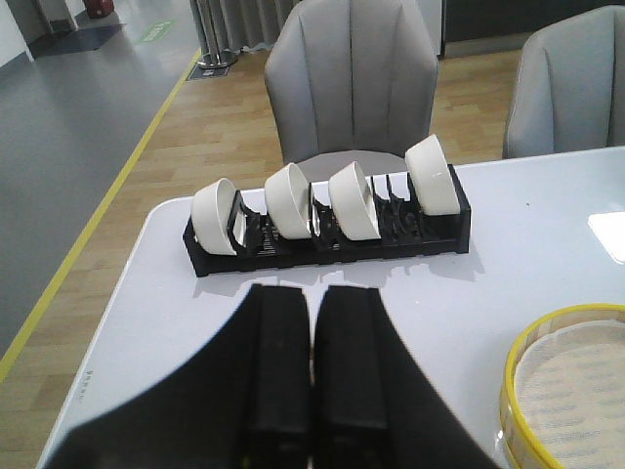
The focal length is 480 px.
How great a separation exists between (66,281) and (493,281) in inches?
72.65

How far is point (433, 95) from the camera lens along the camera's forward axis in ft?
4.25

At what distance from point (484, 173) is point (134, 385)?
24.91 inches

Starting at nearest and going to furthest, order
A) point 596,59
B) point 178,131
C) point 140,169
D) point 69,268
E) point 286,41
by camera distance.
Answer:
point 596,59
point 286,41
point 69,268
point 140,169
point 178,131

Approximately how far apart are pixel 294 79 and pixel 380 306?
1338 mm

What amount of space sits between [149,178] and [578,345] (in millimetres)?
2400

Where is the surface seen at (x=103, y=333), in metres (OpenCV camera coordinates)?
(-0.281, 0.161, 0.644)

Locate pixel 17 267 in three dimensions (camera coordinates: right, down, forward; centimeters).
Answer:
(-127.2, 23.4, 207.4)

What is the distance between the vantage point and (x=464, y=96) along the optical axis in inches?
115.84

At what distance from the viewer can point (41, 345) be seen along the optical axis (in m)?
1.71

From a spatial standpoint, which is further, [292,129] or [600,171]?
[292,129]

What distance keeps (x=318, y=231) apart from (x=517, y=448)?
1.222 ft

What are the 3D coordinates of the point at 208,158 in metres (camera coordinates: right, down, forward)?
(-0.587, -0.302, 2.680)

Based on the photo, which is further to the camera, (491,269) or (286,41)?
(286,41)

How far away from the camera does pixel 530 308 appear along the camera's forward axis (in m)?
0.59

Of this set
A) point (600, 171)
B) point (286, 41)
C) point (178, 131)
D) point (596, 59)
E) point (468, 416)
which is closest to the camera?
point (468, 416)

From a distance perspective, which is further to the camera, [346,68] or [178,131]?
[178,131]

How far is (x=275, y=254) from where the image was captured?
2.282 ft

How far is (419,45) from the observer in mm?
1271

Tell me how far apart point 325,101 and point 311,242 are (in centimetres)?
84.4

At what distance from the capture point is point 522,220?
724 mm

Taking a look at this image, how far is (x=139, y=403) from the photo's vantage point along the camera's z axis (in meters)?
0.07

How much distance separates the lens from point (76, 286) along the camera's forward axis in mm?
1943
